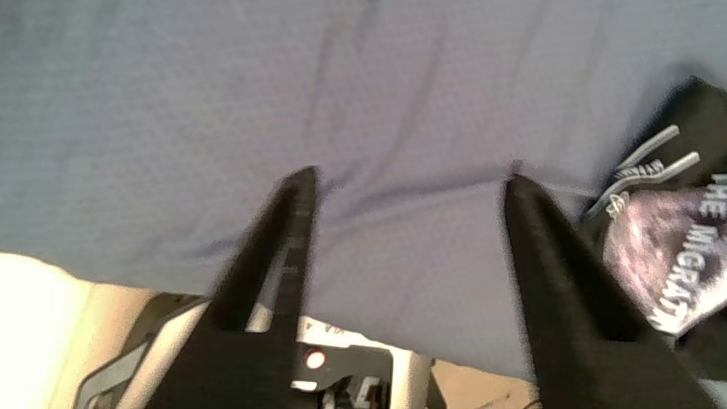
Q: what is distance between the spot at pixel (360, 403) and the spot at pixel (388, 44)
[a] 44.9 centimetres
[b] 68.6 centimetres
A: [b] 68.6 centimetres
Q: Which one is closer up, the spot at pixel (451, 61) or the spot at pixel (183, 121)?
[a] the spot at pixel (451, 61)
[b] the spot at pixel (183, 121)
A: [b] the spot at pixel (183, 121)
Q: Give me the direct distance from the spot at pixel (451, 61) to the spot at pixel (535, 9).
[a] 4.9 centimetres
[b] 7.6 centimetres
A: [b] 7.6 centimetres
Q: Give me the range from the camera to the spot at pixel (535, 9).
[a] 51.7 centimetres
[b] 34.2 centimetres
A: [b] 34.2 centimetres
